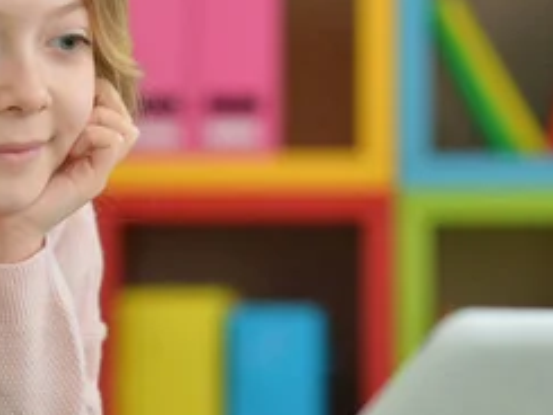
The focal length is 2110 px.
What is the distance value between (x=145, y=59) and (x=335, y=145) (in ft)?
1.42

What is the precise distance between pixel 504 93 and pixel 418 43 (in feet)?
0.49

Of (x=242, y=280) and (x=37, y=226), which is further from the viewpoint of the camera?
(x=242, y=280)

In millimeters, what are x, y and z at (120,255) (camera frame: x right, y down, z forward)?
(-213, 66, 2879)

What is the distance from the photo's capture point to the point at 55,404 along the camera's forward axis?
4.28 feet

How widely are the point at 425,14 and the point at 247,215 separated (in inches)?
14.2

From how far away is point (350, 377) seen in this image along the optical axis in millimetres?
3084

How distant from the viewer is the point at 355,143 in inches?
122

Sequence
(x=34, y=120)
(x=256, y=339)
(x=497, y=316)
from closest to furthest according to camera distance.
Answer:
(x=497, y=316), (x=34, y=120), (x=256, y=339)

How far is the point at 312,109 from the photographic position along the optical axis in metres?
3.14

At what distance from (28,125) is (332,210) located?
5.31ft

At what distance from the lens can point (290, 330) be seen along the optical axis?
9.04ft

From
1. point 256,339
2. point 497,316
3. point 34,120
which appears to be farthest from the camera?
point 256,339

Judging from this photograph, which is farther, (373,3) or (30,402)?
(373,3)

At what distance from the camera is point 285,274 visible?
3.14 meters

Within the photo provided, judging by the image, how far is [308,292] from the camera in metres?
3.14

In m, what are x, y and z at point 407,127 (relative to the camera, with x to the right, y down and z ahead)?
(0.17, -0.11, 2.79)

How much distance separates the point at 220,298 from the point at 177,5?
1.29ft

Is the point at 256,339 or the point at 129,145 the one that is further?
the point at 256,339

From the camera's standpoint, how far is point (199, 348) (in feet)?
9.07

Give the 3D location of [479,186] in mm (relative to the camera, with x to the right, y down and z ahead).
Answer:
(265, -28, 2778)

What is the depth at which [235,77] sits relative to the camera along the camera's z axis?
111 inches

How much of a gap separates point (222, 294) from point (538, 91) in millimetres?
593
